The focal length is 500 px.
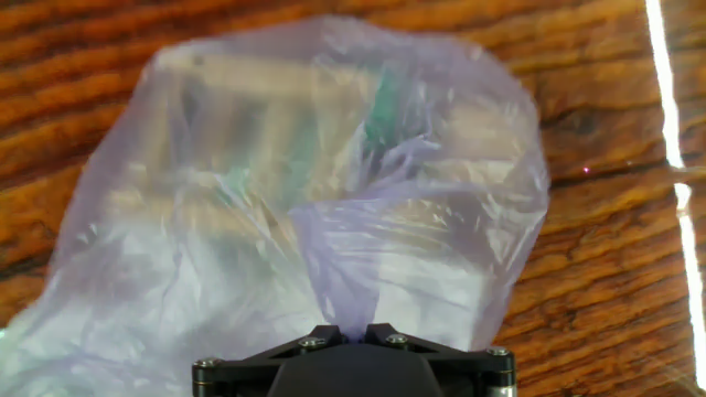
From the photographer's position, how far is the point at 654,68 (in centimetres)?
45.2

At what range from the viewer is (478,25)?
427mm

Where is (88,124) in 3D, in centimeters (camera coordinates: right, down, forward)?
(-21.4, -6.5, 39.9)

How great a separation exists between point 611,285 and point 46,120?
517mm

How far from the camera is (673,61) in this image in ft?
1.487

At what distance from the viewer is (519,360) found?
0.479 m

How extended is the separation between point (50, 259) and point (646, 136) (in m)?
0.532

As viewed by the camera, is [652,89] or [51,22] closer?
[51,22]

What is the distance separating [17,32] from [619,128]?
1.677 feet

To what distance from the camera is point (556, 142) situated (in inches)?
17.76

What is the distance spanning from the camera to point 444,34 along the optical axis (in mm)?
424

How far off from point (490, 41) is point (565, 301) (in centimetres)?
25.1

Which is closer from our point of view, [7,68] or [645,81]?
[7,68]

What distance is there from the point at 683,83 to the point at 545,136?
14.0 centimetres

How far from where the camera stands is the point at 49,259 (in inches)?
16.10

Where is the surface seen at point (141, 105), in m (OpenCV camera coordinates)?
(-0.169, -0.079, 0.394)

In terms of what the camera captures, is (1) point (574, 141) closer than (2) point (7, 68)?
No

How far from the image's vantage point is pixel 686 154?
469 mm

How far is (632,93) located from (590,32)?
68mm

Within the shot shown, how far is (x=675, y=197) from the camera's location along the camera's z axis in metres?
0.475

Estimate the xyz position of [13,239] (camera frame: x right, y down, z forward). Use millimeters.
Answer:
(-278, 28, 404)
